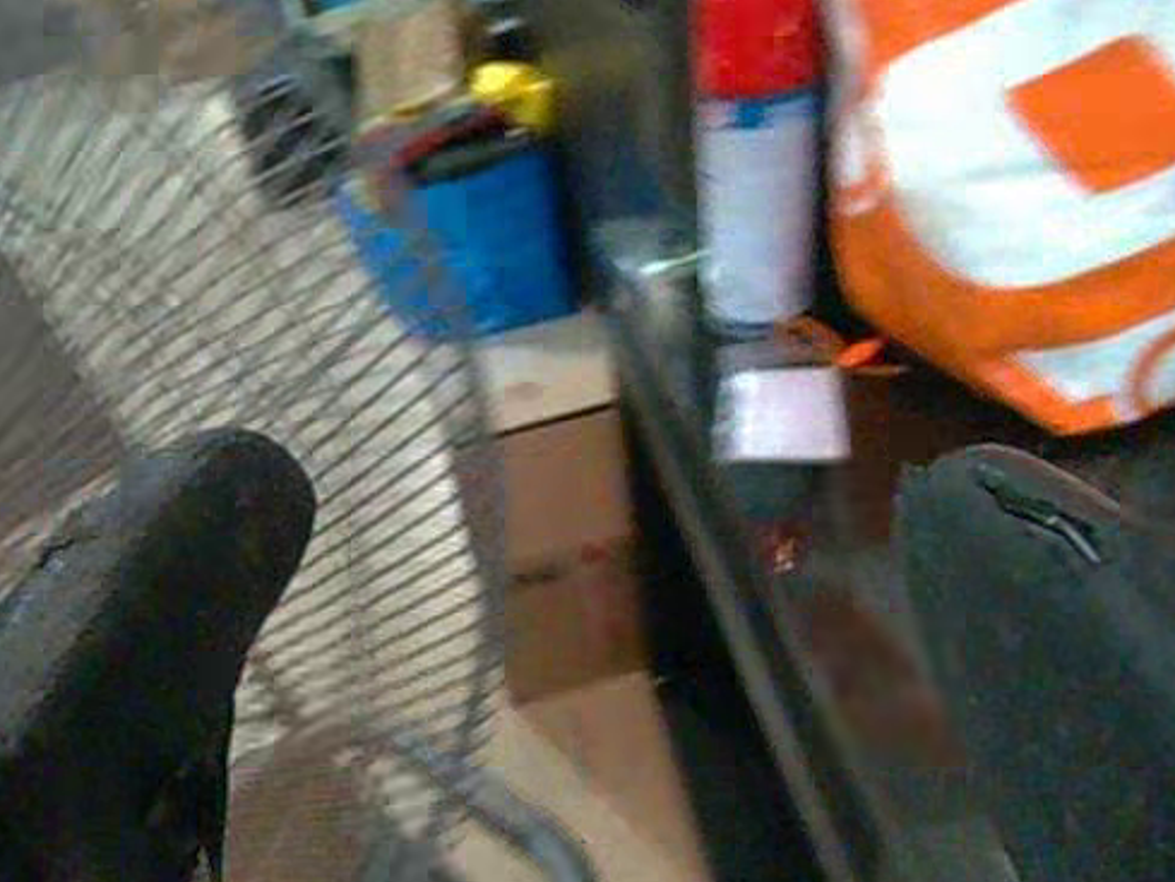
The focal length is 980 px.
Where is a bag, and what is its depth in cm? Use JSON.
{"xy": [1051, 10], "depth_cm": 37.2}
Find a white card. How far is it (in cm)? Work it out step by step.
Position in the image: (779, 414)
Endpoints: (719, 414), (844, 414)
Size in the image = 844 - 719 = 125 px
True size ≈ 6.3 cm
Depth = focal length · true size / size in the image = 980 · 6.3 / 125 = 49.4 cm
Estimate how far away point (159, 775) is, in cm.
7.1
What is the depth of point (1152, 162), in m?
0.387
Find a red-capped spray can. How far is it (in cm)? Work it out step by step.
Position in the image: (758, 58)
Endpoints: (695, 152), (818, 147)
Size in the image = √((818 - 695)² + (152 - 147)²) = 123 px
True size ≈ 6.4 cm
Depth = focal length · true size / size in the image = 980 · 6.4 / 123 = 51.0 cm
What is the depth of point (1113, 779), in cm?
6.8
